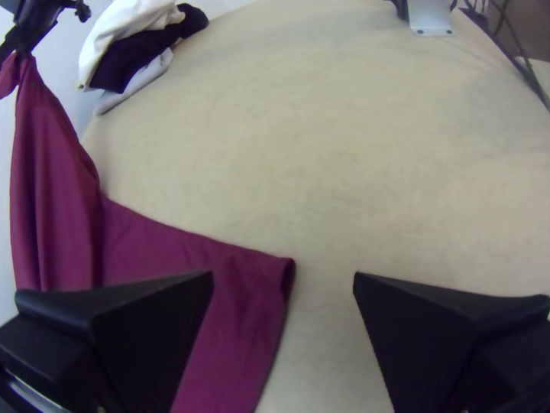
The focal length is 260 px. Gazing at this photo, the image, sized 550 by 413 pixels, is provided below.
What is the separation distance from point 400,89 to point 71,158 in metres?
0.38

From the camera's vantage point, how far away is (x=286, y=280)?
0.17 m

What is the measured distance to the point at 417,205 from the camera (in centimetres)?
15.6

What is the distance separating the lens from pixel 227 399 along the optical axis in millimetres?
140

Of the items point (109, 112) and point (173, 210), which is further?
point (109, 112)

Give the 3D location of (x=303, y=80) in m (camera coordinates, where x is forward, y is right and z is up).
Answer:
(0.252, 0.029, 0.131)

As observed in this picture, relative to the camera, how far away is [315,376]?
0.434 ft

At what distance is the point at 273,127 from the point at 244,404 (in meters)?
0.23

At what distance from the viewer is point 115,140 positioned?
1.197ft

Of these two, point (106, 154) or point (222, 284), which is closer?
point (222, 284)

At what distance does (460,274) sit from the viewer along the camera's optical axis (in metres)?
0.13

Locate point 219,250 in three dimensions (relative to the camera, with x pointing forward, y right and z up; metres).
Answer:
(0.194, -0.042, -0.033)

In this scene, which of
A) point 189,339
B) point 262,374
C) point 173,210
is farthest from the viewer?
point 173,210

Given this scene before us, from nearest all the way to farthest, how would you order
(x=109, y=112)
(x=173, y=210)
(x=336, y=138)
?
(x=336, y=138)
(x=173, y=210)
(x=109, y=112)

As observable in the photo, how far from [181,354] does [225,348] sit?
3.59 inches

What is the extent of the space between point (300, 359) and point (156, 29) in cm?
58.0

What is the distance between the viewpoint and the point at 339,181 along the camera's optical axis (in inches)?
7.29

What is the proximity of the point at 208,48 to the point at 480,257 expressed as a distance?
1.555ft

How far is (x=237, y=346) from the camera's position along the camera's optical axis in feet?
0.51

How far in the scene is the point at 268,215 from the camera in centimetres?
19.4

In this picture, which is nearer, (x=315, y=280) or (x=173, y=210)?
(x=315, y=280)

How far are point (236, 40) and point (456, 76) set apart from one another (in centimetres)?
33.2

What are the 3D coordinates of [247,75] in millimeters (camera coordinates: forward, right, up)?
(295, -34, 161)
